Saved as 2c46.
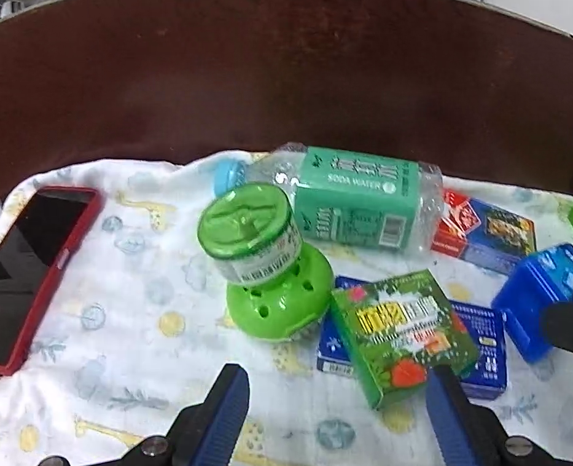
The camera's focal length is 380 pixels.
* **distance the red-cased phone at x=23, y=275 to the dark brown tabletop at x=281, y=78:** 23 cm
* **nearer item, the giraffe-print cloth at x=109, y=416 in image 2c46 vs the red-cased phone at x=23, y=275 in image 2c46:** the giraffe-print cloth
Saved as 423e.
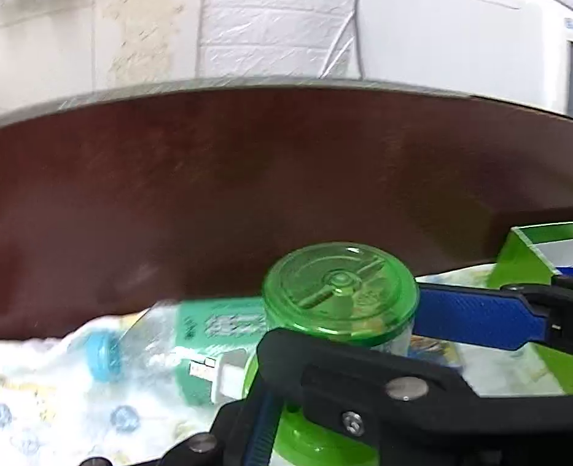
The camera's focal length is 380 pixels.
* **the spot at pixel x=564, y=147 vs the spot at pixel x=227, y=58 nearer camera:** the spot at pixel x=564, y=147
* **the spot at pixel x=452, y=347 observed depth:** 24 cm
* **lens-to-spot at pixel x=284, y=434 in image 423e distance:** 11 cm
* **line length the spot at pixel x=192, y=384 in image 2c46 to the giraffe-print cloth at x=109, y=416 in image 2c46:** 5 cm
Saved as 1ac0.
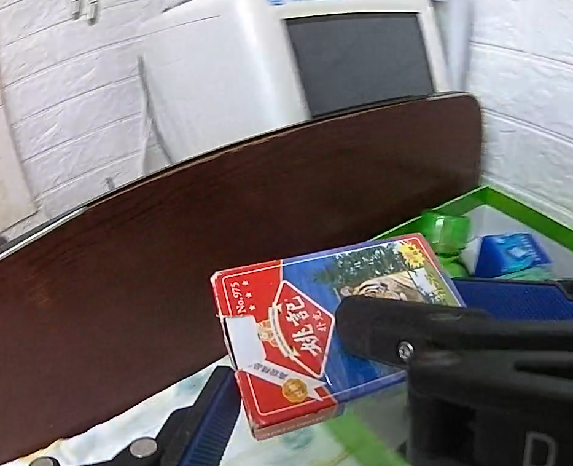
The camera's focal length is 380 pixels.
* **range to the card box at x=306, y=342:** 11 cm
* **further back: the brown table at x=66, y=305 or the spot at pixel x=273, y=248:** the spot at pixel x=273, y=248
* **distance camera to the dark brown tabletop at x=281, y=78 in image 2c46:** 25 cm
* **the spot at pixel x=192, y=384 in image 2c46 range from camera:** 19 cm
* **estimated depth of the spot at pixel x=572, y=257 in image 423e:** 34 cm
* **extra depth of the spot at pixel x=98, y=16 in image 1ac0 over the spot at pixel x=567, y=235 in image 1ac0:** 26 cm
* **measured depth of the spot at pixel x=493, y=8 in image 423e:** 31 cm
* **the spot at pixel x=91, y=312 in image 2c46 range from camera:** 22 cm
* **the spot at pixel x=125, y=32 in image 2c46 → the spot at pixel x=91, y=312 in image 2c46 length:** 19 cm
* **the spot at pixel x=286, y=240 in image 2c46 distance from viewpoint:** 16 cm
